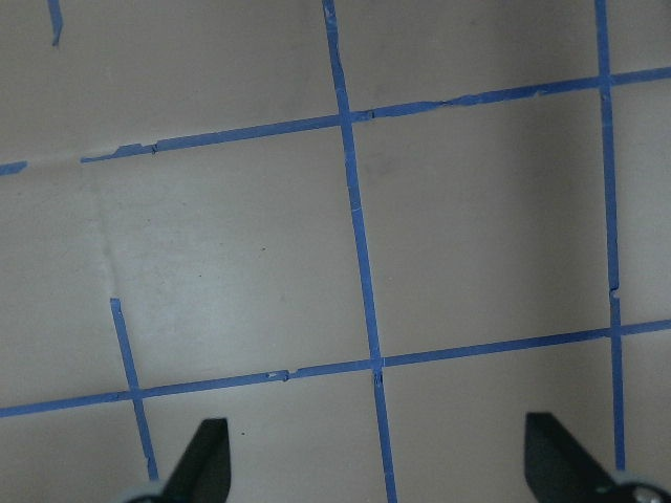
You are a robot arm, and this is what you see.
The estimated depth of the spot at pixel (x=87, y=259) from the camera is 473 millimetres.
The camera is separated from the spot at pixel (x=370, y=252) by 469 millimetres.
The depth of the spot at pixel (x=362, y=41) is 437 millimetres.
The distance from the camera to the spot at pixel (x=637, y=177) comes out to 455 millimetres.
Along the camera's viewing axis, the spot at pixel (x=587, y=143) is 450 millimetres out.
